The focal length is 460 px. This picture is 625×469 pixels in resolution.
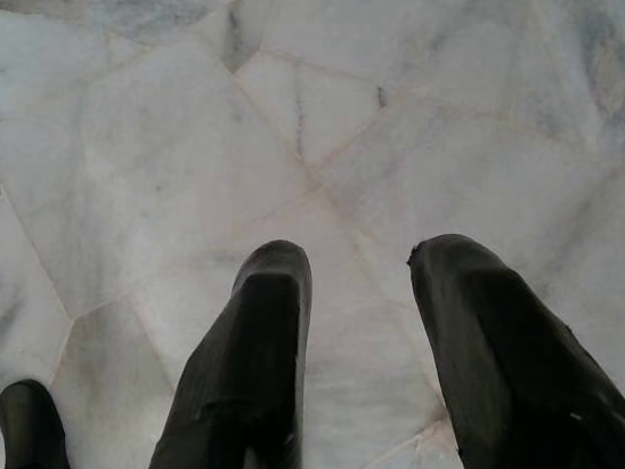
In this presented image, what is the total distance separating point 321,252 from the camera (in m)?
0.678

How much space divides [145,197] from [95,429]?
0.336 m

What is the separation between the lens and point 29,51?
69.3 cm

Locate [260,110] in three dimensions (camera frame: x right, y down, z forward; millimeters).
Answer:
(-81, -192, 698)

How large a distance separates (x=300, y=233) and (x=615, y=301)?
18.74 inches

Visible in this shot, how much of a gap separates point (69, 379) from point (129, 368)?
0.087 metres

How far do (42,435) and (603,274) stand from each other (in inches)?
32.60

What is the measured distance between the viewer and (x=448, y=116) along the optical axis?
0.708m

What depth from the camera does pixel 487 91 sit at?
71.6 centimetres

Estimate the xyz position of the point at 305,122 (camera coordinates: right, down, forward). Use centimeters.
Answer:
(-1.2, -17.2, 69.8)

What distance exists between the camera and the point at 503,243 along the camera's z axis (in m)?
0.690

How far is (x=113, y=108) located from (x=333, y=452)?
605 mm

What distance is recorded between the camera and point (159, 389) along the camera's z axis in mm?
646

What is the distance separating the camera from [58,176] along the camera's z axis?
673 mm

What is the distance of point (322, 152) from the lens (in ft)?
2.278

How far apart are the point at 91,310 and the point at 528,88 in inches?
29.45

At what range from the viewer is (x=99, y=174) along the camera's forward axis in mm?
677

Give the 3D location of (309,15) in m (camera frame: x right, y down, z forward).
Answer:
(-0.005, -0.351, 0.718)
